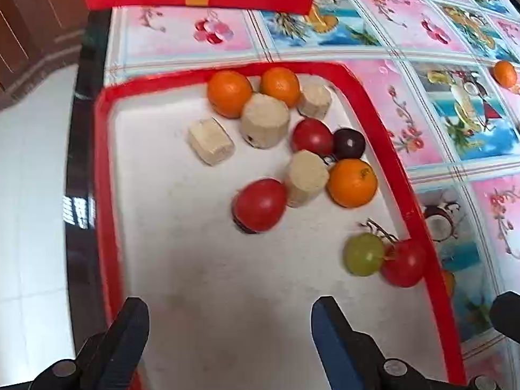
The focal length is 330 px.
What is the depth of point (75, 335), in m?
0.189
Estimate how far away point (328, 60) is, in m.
0.287
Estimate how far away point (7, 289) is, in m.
0.951
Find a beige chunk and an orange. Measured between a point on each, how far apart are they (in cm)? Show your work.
Beige chunk: pixel (208, 138), depth: about 21.5 cm
Orange: pixel (353, 184), depth: about 20.5 cm
Offset across the image: about 10.1 cm
Depth offset = 21.5 - 20.5 = 1.0 cm
Distance = sqrt(offset across the image^2 + depth offset^2) = sqrt(10.1^2 + 1.0^2) = 10.1 cm
